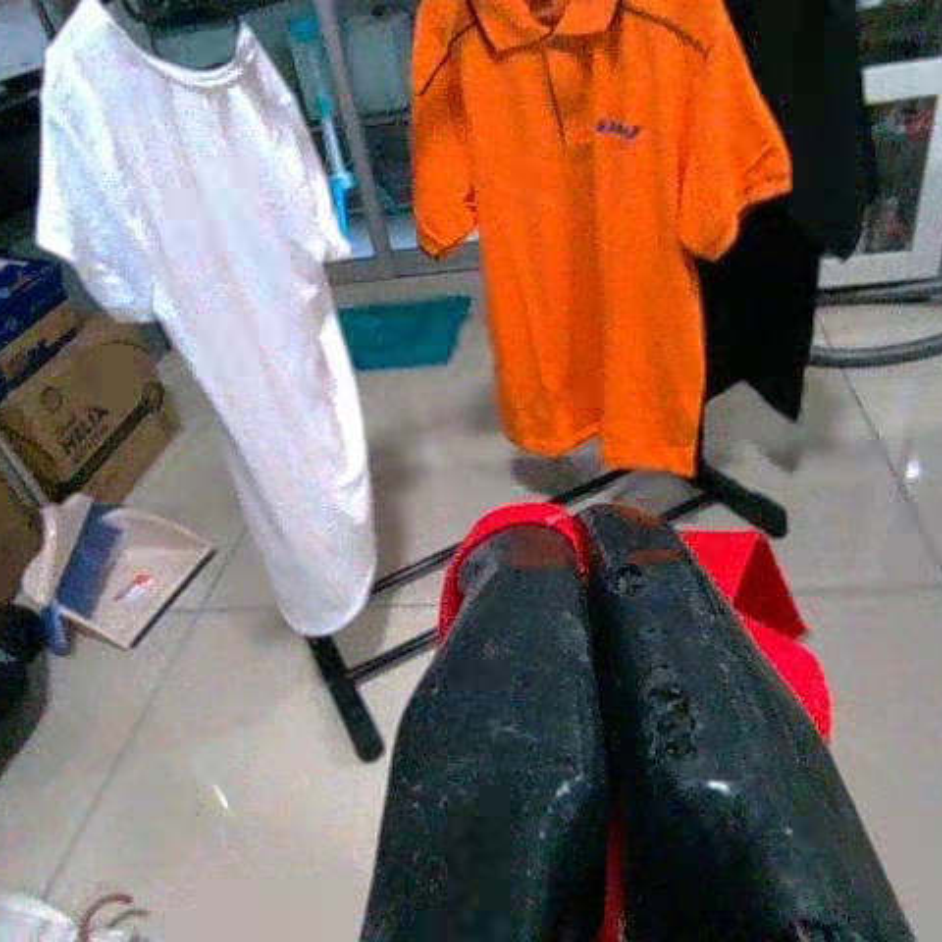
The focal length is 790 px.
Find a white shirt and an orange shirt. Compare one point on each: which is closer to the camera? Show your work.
White shirt: pixel (226, 277), depth: about 76.1 cm
Orange shirt: pixel (597, 216), depth: about 90.7 cm
Compare the depths: 76.1 < 90.7
Answer: white shirt
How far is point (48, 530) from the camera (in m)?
1.18
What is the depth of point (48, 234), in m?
0.62
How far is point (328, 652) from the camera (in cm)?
104.9
